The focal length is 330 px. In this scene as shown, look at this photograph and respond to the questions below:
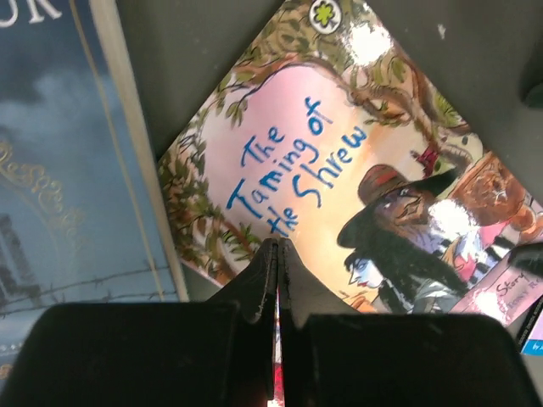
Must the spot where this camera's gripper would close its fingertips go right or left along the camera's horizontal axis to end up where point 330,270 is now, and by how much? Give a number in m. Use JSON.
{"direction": "right", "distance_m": 0.025}

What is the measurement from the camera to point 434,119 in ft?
0.475

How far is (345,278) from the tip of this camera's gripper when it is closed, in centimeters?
4.0

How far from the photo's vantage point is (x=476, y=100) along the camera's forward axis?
0.515 feet

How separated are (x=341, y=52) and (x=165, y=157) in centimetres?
8.3

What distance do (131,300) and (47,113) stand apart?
7.4 centimetres

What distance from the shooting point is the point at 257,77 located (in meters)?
0.130

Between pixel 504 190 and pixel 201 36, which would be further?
pixel 504 190

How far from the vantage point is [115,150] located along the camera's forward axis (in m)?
0.110

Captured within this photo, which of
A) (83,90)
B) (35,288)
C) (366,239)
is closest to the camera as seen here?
(83,90)

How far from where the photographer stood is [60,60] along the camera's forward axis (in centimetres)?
10.0

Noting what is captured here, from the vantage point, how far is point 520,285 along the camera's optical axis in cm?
17.5

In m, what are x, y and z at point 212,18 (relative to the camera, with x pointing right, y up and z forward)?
(-0.024, 0.071, 0.126)

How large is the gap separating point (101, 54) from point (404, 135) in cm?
12.0

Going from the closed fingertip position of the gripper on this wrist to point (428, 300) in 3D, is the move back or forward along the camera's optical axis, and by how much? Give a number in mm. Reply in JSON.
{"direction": "forward", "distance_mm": 22}

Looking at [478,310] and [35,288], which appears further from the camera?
[478,310]

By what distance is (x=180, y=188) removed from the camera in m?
0.140

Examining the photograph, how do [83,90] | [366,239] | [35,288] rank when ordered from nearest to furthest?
[83,90] < [35,288] < [366,239]

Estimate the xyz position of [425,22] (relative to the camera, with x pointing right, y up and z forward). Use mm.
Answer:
(64, 78, 141)

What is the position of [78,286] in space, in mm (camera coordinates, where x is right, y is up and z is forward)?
(-76, -32, 126)

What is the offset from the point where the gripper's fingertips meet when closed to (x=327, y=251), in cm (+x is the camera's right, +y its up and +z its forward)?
(2.3, -0.3, 0.8)

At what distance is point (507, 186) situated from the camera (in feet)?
0.520

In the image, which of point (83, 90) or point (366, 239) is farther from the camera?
point (366, 239)

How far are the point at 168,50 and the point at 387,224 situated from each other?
121 millimetres

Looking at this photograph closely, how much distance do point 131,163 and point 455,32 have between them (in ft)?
0.481

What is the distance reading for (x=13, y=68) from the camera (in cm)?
10.0

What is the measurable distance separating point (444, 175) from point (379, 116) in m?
0.043
